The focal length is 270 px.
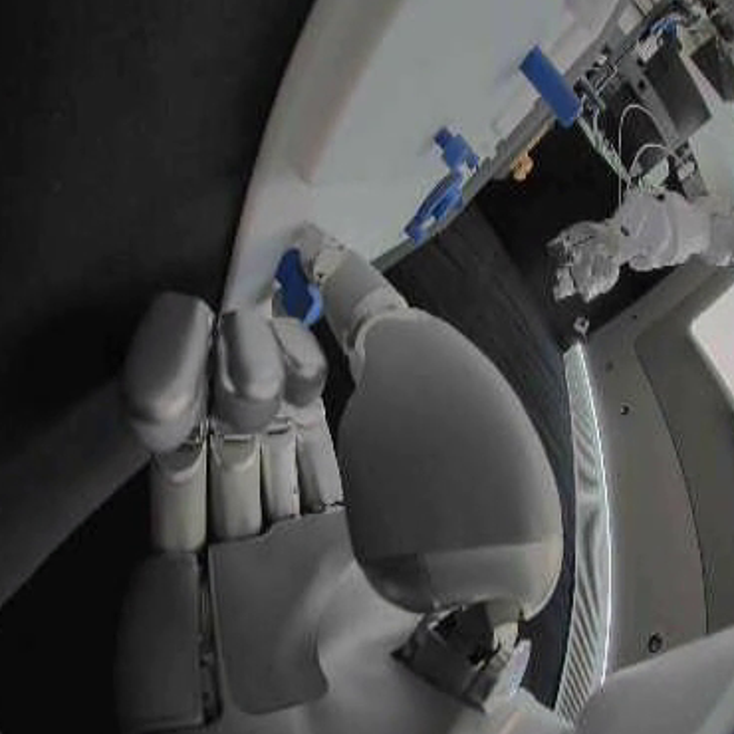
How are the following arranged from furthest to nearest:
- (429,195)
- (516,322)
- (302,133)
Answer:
(516,322), (429,195), (302,133)

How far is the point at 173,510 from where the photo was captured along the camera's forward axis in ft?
0.220

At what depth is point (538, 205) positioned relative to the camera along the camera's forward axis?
2.161 meters

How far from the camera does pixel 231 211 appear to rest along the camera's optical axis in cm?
8.4

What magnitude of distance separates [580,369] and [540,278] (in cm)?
85.5

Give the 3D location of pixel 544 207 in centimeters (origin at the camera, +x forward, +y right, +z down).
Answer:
(213.8, 177.7, -122.9)

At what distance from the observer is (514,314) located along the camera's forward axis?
1.870 m

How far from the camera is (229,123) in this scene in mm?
55

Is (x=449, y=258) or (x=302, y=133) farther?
(x=449, y=258)

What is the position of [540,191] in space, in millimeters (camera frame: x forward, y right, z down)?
(2100, 1729, -1344)

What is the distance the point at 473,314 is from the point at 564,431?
1.165m

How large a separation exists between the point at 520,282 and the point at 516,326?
77.4 centimetres

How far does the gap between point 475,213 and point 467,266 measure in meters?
0.850

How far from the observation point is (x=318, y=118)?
0.199ft

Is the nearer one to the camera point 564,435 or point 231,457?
point 231,457

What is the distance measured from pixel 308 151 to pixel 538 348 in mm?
2400

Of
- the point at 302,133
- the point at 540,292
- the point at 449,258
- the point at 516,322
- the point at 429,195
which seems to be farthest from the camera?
the point at 540,292

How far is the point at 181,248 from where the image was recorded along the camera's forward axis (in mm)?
76

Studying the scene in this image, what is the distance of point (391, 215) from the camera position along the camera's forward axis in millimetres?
209

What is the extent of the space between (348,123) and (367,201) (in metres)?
0.088

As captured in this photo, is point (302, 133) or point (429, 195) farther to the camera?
point (429, 195)

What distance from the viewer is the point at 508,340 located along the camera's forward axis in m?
1.617

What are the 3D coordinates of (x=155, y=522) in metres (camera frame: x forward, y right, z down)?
(0.065, -0.068, 0.042)
